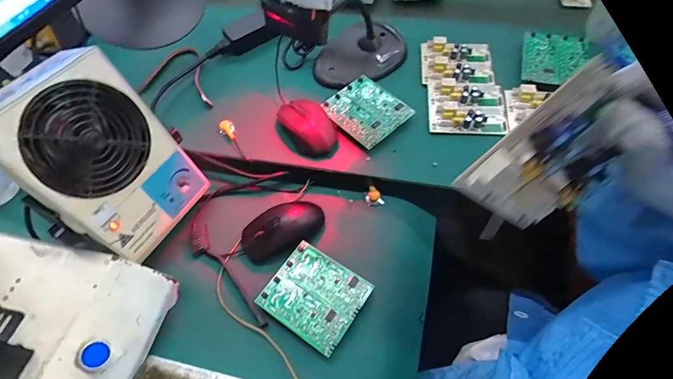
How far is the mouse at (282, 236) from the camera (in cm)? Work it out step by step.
Endpoints: (242, 249), (321, 208)
True size ≈ 12.1 cm
Size in the image = √((321 - 242)² + (249 - 208)²) = 89 px
Focal length ≈ 370 px
Depth = focal length × true size / size in the image = 370 × 12.1 / 89 = 50.3 cm
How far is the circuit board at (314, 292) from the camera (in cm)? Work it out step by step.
Endpoints: (275, 273), (351, 325)
True size ≈ 11.3 cm
Size in the image = √((351 - 275)² + (325 - 273)²) = 92 px
Depth = focal length × true size / size in the image = 370 × 11.3 / 92 = 45.4 cm
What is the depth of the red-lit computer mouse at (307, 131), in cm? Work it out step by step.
Endpoints: (290, 101), (328, 154)
True size ≈ 9.6 cm
Size in the image = √((328 - 290)² + (154 - 101)²) = 65 px
Depth = focal length × true size / size in the image = 370 × 9.6 / 65 = 54.6 cm
